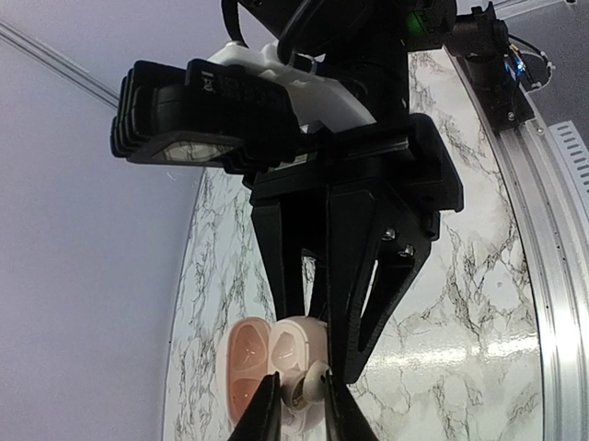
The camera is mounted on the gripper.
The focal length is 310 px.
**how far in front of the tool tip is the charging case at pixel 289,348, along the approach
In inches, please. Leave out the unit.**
0.8

